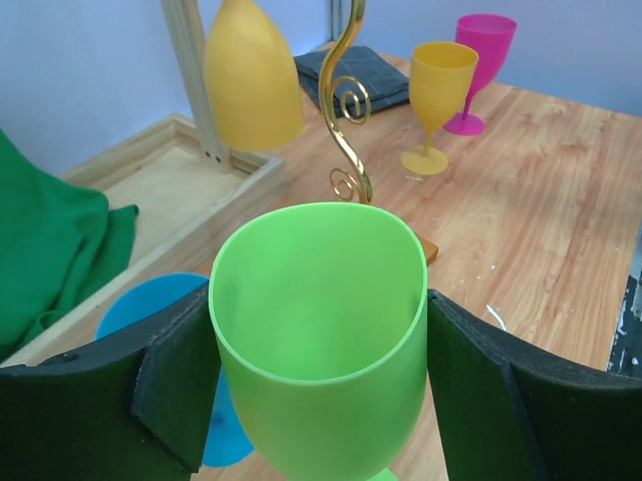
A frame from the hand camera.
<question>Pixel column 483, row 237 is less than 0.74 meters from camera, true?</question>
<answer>yep</answer>
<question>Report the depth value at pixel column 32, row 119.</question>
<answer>Estimated at 0.534 meters.</answer>
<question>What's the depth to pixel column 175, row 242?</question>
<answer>0.439 meters.</answer>
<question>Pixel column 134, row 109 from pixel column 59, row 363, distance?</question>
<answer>Somewhere around 0.688 meters.</answer>
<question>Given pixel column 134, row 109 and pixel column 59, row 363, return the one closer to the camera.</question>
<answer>Pixel column 59, row 363, it seems.</answer>
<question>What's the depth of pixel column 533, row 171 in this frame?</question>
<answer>Pixel column 533, row 171 sits about 0.597 meters away.</answer>
